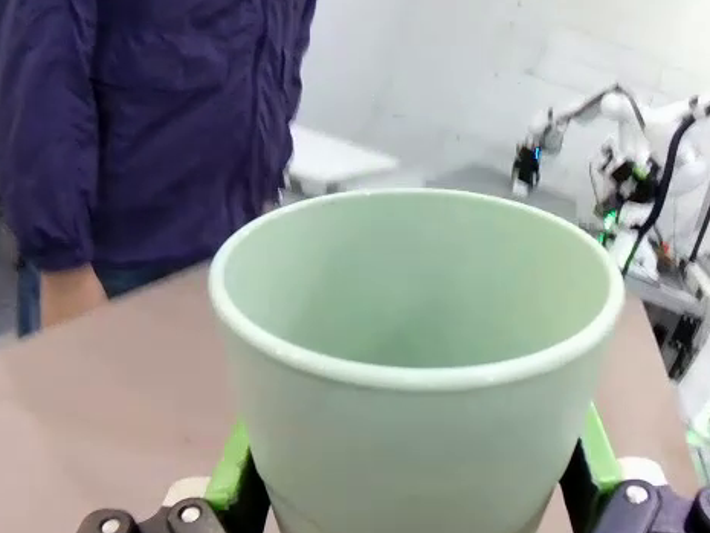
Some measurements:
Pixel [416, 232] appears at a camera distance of 0.145 metres.
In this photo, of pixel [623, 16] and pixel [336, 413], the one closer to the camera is pixel [336, 413].
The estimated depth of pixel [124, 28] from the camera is 0.494 metres.
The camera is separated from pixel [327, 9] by 2.877 metres.
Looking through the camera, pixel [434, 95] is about 3.519 metres away.
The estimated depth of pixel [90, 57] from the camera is 0.457 metres.
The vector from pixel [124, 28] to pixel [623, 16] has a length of 3.335 metres.
